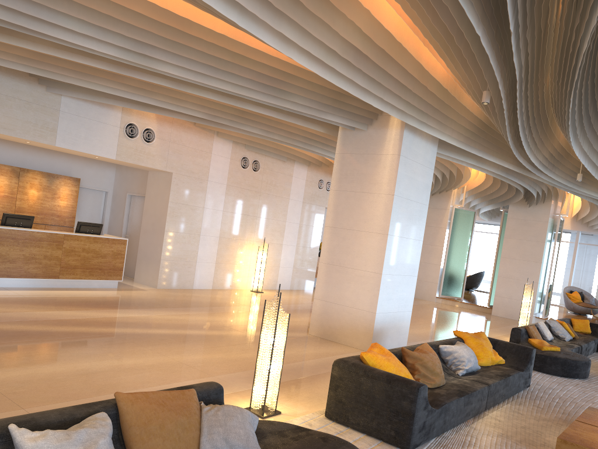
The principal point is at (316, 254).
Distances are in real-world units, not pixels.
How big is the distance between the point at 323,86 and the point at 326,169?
27.2 ft

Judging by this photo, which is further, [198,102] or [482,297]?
[482,297]

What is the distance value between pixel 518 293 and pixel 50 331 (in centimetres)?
1358

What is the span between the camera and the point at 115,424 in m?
2.90

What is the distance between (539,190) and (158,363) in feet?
35.5

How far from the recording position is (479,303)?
1797 cm

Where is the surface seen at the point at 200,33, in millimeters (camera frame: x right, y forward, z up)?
(-1392, 6198, 2640)

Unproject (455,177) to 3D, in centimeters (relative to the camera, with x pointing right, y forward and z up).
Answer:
(397, 1486, 221)

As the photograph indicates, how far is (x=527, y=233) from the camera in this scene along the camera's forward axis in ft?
52.7

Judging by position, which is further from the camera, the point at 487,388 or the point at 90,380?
the point at 487,388

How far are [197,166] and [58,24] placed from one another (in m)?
6.07

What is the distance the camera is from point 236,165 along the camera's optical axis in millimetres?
12899

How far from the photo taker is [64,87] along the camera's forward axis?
29.9 feet

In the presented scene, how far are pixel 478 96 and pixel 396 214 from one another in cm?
225

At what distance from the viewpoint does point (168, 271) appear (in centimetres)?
1172

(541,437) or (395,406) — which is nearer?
(395,406)

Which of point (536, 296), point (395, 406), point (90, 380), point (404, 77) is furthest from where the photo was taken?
point (536, 296)

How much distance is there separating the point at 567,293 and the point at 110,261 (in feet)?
54.0

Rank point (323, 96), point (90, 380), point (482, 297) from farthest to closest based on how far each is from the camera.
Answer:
point (482, 297), point (323, 96), point (90, 380)

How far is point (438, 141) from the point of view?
902 cm

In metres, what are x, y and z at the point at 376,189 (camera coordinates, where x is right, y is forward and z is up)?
(0.96, 8.26, 1.04)

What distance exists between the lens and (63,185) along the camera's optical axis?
38.8 feet

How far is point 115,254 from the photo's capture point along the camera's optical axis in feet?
34.8
